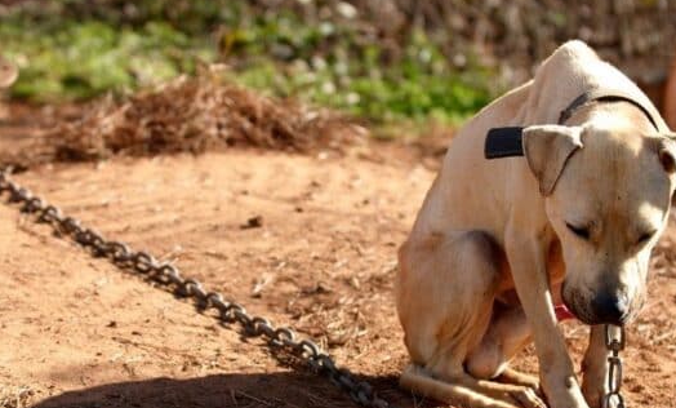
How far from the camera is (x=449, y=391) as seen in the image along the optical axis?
5.48 m

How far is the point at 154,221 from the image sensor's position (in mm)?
7840

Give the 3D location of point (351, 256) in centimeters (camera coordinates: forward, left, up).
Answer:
(746, -7, -29)

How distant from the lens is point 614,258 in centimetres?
465

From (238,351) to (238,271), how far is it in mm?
1178

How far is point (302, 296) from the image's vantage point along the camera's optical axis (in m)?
6.91

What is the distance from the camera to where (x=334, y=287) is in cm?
701

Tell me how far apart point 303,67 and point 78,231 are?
4975 mm

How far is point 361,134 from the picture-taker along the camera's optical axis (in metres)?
10.2

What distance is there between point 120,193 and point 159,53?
12.5 feet

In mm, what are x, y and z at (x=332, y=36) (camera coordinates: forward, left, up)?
(12626, 53, 1537)

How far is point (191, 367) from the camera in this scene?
5.76 metres

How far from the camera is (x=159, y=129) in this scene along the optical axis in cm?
935

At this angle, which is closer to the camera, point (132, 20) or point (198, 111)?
point (198, 111)

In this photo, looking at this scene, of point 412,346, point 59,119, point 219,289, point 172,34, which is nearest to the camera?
point 412,346

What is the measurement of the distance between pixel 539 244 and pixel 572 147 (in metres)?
0.57

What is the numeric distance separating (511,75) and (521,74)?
13cm

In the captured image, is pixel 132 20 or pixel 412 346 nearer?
pixel 412 346

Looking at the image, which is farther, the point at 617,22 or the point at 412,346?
the point at 617,22

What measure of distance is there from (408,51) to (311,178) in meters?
3.69

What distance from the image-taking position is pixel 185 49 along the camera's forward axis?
1216 centimetres

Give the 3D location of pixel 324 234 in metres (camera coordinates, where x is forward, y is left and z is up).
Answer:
(7.79, 0.08, -0.17)

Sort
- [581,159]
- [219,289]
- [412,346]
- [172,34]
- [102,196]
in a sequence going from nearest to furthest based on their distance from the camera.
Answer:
[581,159]
[412,346]
[219,289]
[102,196]
[172,34]
